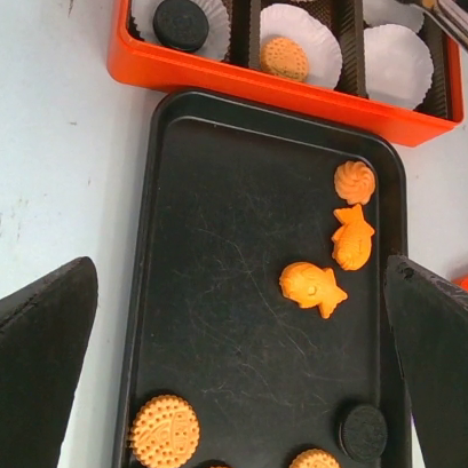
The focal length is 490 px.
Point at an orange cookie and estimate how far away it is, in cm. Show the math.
Location: (166, 422)
Edge pixels: (135, 418), (194, 448)
Size in the image = √((194 − 135)² + (448 − 418)²) = 66 px
Physical size ≈ 4.7 cm
Distance = focal length × physical size / size in the image = 490 × 4.7 / 66 = 34.9 cm
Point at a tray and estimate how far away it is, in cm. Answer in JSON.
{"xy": [271, 367], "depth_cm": 38.8}
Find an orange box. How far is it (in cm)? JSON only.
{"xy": [150, 65], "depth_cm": 35.9}
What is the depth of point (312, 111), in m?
0.421
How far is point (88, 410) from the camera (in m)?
0.330
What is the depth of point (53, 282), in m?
0.119
